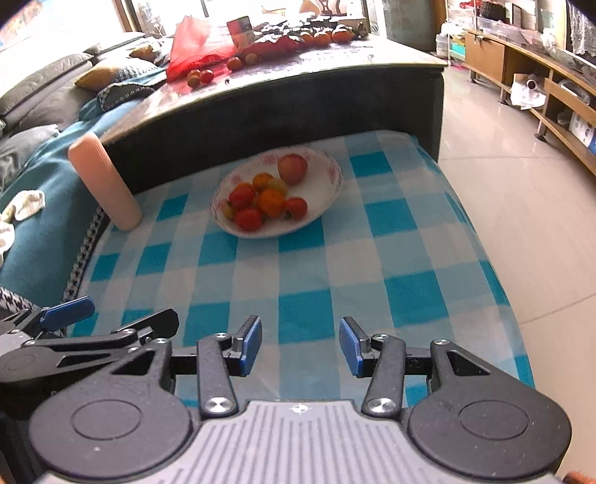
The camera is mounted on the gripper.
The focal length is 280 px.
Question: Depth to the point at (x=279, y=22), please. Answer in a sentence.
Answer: In this image, the depth of the point at (x=279, y=22) is roughly 60.8 cm.

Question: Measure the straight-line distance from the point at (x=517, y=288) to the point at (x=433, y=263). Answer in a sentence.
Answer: The 3D distance between the point at (x=517, y=288) and the point at (x=433, y=263) comes to 43.7 cm.

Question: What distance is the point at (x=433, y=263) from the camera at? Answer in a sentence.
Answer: Looking through the camera, the point at (x=433, y=263) is about 27.4 cm away.

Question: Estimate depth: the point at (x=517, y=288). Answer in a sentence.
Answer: By my estimate, the point at (x=517, y=288) is 49.9 cm from the camera.

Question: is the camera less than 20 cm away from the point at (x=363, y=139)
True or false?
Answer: False

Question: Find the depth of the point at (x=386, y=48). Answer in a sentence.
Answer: Relative to the camera, the point at (x=386, y=48) sits at a depth of 41.0 cm.

